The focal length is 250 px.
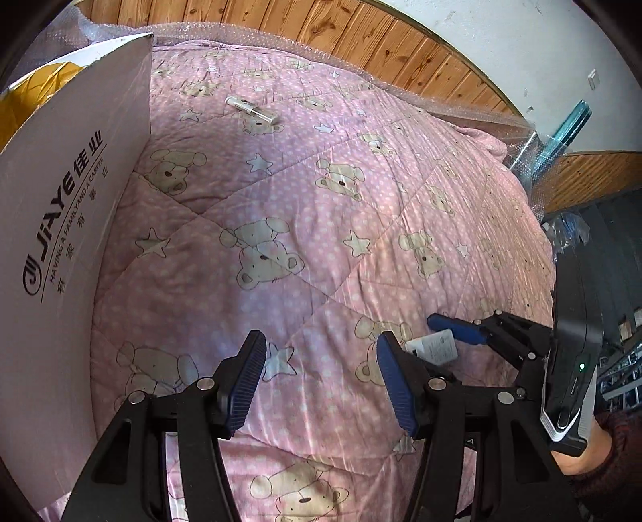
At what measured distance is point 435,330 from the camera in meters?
0.209

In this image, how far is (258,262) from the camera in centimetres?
17.9

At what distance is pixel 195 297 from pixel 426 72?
2.430 feet

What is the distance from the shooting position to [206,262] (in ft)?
0.532

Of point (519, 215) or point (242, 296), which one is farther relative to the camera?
point (519, 215)

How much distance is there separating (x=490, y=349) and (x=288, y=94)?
45.5 cm

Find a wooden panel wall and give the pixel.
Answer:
[361, 36]

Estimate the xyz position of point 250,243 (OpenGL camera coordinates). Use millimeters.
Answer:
(-54, 22, -183)

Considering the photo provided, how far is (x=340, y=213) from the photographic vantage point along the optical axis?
23.1cm

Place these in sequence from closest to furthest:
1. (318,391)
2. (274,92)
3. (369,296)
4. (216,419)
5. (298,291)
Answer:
(216,419), (318,391), (298,291), (369,296), (274,92)

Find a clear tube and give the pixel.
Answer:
[252, 109]

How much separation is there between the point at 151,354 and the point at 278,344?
0.282 ft

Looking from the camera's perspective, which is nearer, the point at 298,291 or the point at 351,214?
the point at 298,291

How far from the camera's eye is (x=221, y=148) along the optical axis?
21.3cm

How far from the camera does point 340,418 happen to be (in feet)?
0.488

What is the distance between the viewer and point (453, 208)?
1.117ft

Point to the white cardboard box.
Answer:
(80, 180)

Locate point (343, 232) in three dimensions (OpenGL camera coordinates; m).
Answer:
(0.021, 0.036, -0.223)

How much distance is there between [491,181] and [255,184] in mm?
639

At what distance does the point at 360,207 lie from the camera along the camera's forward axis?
9.83 inches
